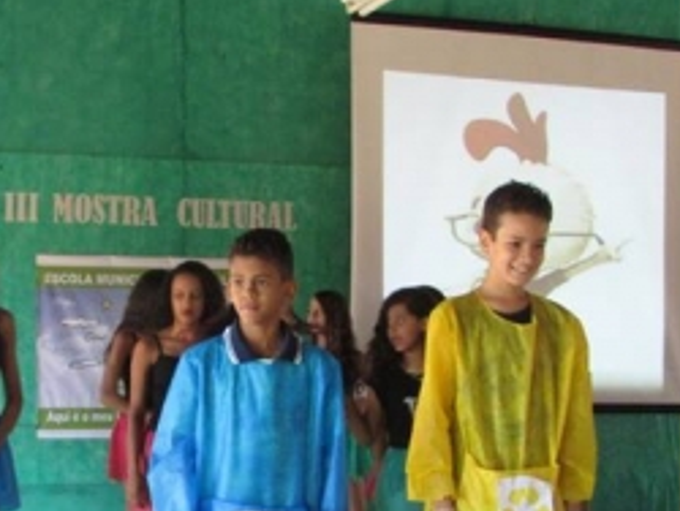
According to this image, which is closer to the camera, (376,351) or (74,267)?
(376,351)

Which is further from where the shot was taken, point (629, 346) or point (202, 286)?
point (629, 346)

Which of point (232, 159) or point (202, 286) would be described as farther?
point (232, 159)

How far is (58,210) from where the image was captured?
5948 mm

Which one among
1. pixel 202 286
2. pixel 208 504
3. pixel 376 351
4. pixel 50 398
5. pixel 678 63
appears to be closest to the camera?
pixel 208 504

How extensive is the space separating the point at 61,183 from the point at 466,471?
3.42m

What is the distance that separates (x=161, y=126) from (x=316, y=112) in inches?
29.9

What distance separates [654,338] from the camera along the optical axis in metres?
6.78

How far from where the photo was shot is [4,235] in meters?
5.86

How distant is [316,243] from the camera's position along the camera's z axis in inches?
252

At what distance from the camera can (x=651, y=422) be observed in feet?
22.5

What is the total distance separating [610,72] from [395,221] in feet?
4.69

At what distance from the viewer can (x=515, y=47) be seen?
6616 millimetres

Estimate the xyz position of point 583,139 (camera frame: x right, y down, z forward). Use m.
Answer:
(1.17, -0.55, 6.69)

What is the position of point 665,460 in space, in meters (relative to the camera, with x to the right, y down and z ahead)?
(1.64, 1.04, 6.89)

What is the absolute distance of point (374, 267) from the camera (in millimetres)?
6139

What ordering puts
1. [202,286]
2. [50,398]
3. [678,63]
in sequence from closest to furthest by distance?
[202,286] < [50,398] < [678,63]

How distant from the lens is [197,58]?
626 centimetres

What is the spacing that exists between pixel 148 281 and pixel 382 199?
1.98 metres

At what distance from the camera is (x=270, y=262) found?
2872 millimetres

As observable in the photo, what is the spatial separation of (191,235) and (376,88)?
1.06m

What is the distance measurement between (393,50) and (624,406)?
205 centimetres

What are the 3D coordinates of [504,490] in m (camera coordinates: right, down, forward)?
(0.36, 0.52, 2.97)
